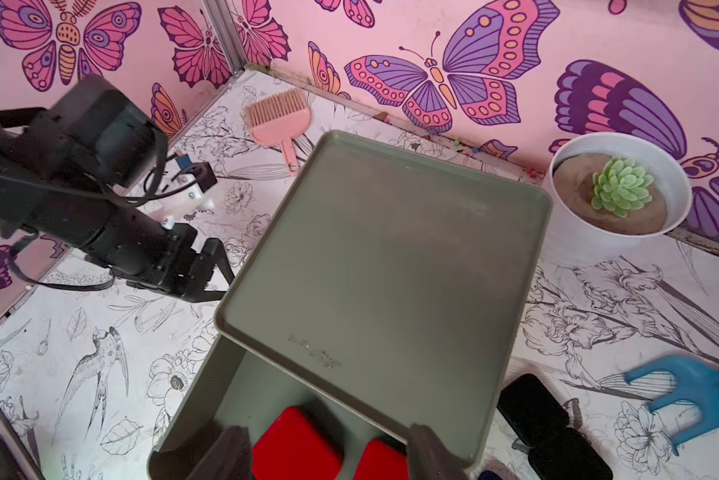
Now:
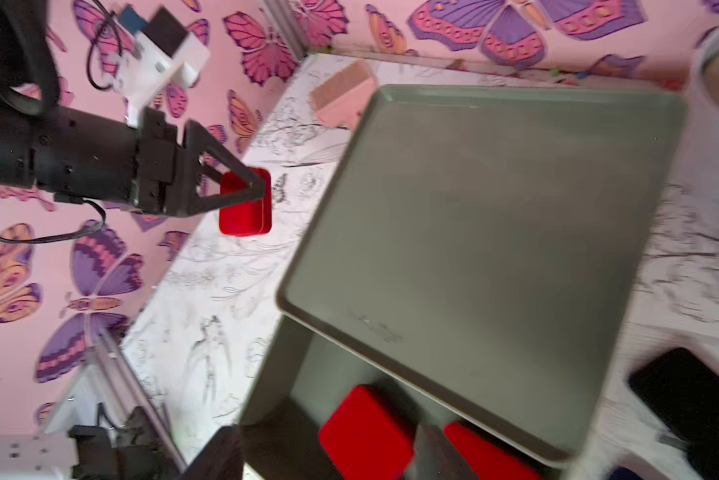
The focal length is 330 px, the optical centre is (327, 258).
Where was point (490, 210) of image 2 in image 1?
[417, 258]
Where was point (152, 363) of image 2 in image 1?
[19, 380]
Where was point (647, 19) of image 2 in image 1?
[521, 121]
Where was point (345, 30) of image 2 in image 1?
[285, 56]
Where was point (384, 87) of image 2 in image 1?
[334, 132]
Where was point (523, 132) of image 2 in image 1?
[444, 198]
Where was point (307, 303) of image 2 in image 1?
[248, 325]
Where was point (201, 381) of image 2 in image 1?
[87, 403]
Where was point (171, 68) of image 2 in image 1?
moved
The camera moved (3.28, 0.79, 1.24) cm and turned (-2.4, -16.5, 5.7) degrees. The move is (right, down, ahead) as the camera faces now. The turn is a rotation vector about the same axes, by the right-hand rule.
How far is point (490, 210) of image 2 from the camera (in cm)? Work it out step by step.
Same point in image 1: (417, 258)
Lens distortion: small
With the camera's turn undone = (417, 258) rotated by (2.4, 16.5, -5.7) degrees = (530, 228)
Parallax in x = 530 - 490 = 40 px
Pixels from centre = 530 - 327 = 203 px
Depth = (focal length * move right - pixels from centre * move ahead) / parallax = (330 * 3.28 - 203 * 1.24) / 40 = (1082.4 - 251.72) / 40 = 830.68 / 40 = 20.8 cm
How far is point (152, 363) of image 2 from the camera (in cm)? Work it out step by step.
Same point in image 1: (19, 380)
Lens distortion: small, but non-square pixels can throw off triangulation
Depth ≈ 61.6 cm
